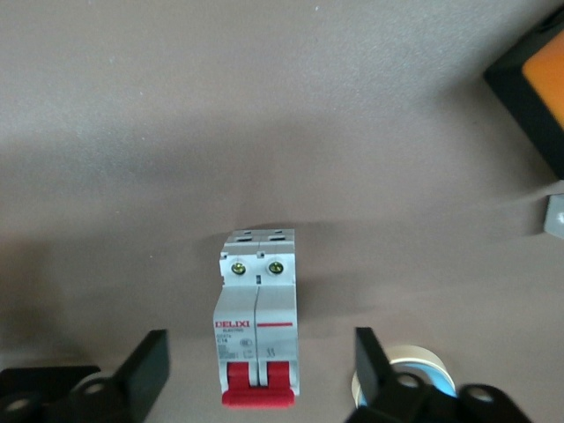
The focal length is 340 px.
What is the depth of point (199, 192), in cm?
19.6
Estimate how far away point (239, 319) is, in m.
0.146
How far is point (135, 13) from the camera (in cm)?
17.0
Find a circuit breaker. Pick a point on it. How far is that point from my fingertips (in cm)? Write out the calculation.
Where the fingertips would meet: at (261, 337), depth ≈ 16.4 cm
Circuit breaker: at (257, 330), depth ≈ 14.7 cm
Ahead = object depth - fingertip depth = 14.7 - 16.4 = -1.7 cm
Right of the fingertips ≈ -0.1 cm
Down from the fingertips ≈ -0.9 cm
Total distance = √(ahead² + right² + down²) = √((-1.7)² + (-0.1)² + (-0.9)²) = 1.9 cm
